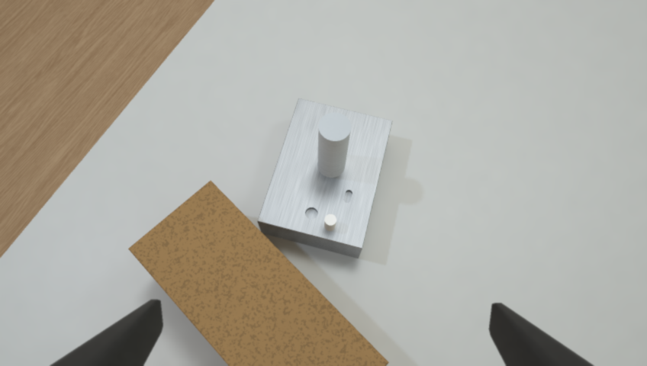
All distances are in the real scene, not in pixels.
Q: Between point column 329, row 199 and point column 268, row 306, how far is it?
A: 11.3 centimeters
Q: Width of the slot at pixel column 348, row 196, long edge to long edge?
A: 0.6 centimeters
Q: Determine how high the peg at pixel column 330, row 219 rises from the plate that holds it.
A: 1.6 centimeters
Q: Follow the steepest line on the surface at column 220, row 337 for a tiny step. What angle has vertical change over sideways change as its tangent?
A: 0 degrees
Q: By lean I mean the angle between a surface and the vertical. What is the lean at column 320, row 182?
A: 90 degrees
